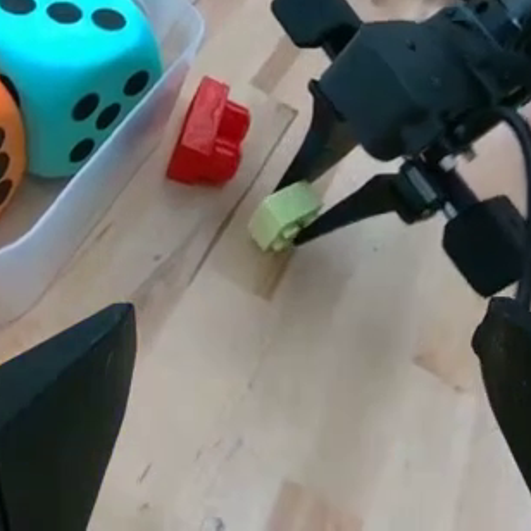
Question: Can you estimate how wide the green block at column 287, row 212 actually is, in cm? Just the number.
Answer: 2.6

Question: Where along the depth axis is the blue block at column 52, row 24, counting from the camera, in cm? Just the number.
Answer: 26.6

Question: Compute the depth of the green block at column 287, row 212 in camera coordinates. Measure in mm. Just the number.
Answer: 315

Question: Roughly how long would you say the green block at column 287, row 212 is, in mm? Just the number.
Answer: 45

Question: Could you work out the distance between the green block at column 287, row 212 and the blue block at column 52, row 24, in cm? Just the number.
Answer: 15.3

